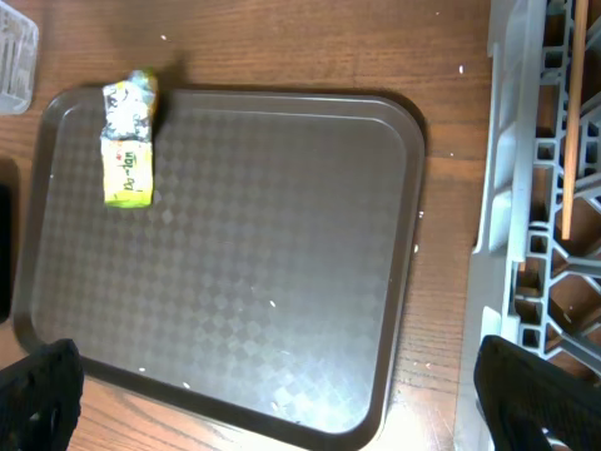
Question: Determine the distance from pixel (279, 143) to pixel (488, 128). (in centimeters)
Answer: About 17.2 centimeters apart.

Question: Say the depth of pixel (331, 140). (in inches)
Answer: 14.2 inches or so.

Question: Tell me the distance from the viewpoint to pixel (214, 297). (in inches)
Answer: It's 15.0 inches away.

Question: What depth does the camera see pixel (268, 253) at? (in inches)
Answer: I'd estimate 14.6 inches.

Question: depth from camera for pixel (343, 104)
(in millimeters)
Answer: Close to 355 millimeters.

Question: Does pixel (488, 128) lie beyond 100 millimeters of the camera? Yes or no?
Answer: Yes

